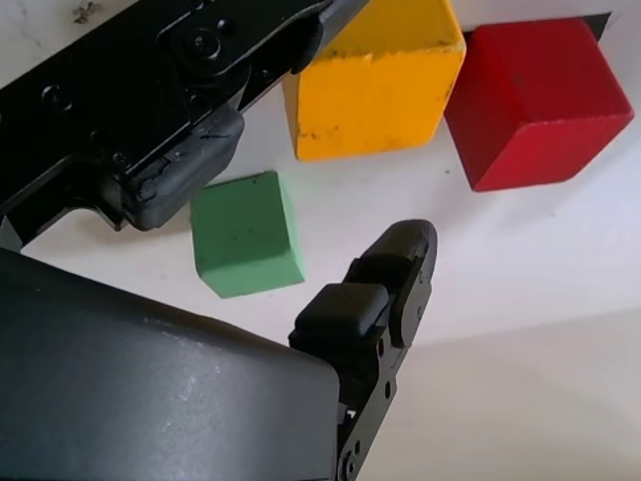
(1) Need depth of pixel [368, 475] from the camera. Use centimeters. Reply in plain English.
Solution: That's 67.7 cm.
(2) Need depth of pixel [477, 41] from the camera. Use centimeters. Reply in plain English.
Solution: That's 20.6 cm.
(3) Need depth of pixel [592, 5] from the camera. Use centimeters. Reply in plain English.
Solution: That's 20.5 cm.
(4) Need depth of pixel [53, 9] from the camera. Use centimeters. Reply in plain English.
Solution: That's 16.4 cm.
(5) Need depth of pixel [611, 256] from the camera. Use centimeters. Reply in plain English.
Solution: That's 49.3 cm.
